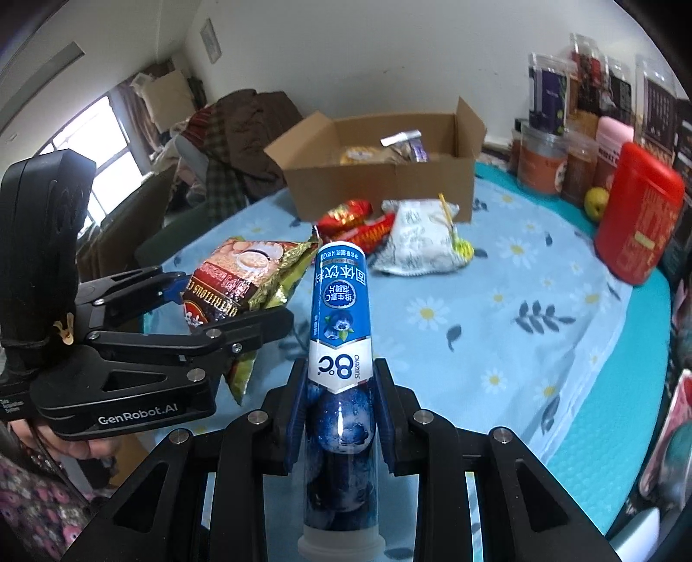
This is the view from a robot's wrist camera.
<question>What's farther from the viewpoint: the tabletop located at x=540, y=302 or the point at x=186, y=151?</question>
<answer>the point at x=186, y=151</answer>
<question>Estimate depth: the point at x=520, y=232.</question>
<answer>about 25 cm</answer>
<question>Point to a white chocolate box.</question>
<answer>not found</answer>
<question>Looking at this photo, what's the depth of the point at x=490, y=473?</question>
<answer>about 5 cm</answer>
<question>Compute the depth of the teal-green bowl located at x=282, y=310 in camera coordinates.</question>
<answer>teal-green bowl not found</answer>
